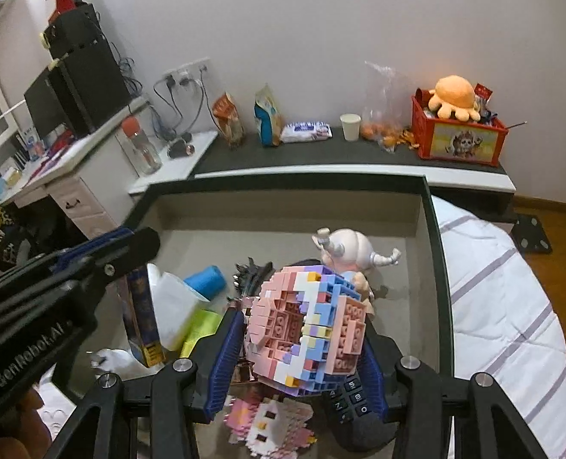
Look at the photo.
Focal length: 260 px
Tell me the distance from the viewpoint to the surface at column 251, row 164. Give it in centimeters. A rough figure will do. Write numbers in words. Ninety-four centimetres
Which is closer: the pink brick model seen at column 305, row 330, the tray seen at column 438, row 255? The pink brick model
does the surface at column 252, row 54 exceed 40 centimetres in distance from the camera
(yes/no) Yes
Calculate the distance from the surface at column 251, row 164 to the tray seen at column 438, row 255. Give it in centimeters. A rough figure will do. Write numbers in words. Eighty-five centimetres
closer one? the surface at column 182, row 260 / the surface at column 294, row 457 The surface at column 294, row 457
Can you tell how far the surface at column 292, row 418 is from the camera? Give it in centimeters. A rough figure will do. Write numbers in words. Twelve centimetres
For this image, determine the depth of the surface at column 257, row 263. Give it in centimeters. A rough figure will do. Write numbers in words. Twenty-three centimetres
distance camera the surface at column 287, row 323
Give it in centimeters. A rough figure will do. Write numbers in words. Ten centimetres
